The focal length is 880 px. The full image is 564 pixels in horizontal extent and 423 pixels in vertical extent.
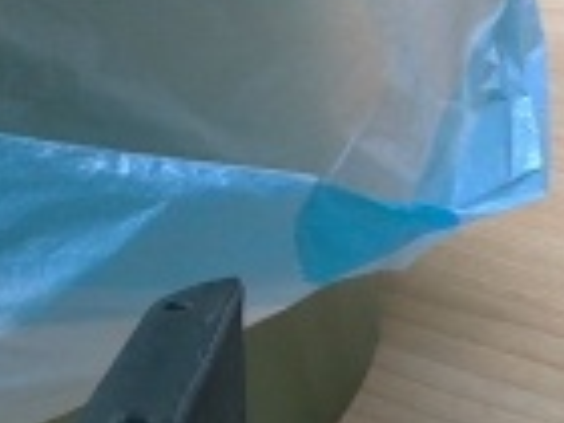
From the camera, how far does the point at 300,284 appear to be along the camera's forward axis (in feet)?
0.579

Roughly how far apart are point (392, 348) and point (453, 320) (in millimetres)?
20

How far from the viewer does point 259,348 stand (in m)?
0.203

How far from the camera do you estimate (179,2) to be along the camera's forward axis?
0.513 ft

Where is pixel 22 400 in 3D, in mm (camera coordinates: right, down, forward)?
(-48, 36, 166)

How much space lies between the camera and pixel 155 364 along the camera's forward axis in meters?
0.088

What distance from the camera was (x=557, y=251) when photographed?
0.263 metres

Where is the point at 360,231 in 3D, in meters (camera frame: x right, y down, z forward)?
(0.016, 0.004, 0.176)

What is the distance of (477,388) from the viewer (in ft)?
0.738

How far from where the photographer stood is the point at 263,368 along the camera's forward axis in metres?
0.206

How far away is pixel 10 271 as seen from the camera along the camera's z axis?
0.517ft

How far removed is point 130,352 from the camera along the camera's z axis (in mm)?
91

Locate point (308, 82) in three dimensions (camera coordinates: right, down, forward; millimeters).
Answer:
(6, -24, 172)
